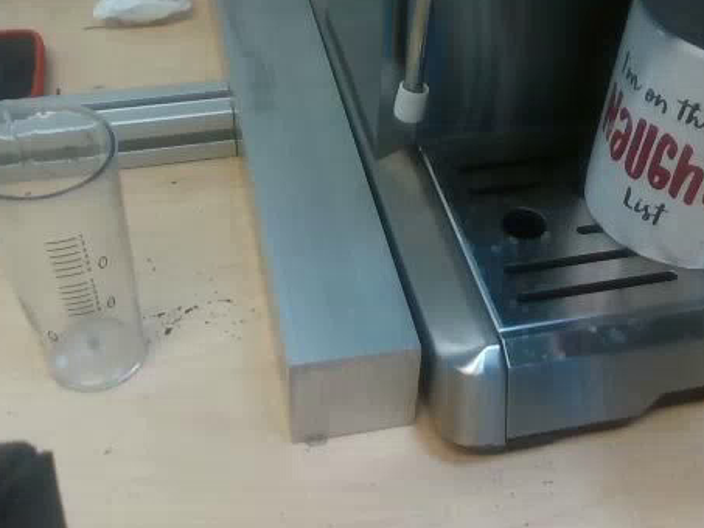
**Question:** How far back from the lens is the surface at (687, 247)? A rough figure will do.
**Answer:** It's 37 cm away.

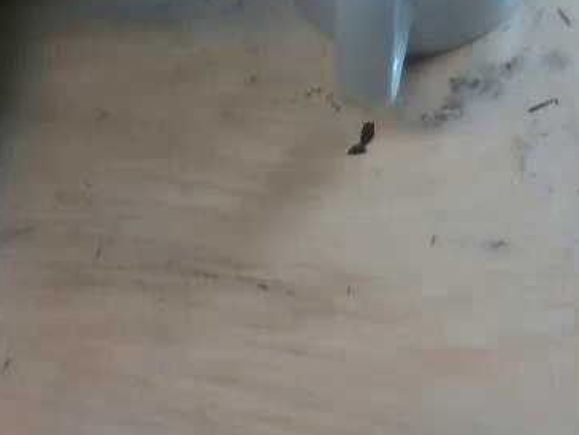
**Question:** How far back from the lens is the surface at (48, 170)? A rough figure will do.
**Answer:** It's 31 cm away.

